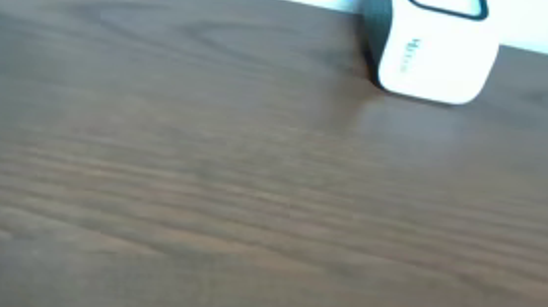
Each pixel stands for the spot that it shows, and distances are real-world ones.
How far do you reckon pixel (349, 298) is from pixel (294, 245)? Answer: 1.7 in
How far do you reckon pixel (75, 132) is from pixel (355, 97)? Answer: 8.7 in
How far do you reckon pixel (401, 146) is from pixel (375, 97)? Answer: 2.4 in
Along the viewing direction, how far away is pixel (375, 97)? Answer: 20.0 in
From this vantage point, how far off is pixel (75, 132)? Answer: 14.6 in
